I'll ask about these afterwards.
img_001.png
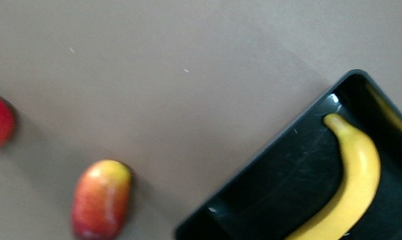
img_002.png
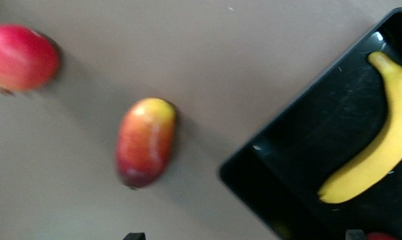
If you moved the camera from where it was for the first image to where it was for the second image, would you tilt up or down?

Down

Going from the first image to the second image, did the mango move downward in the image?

No

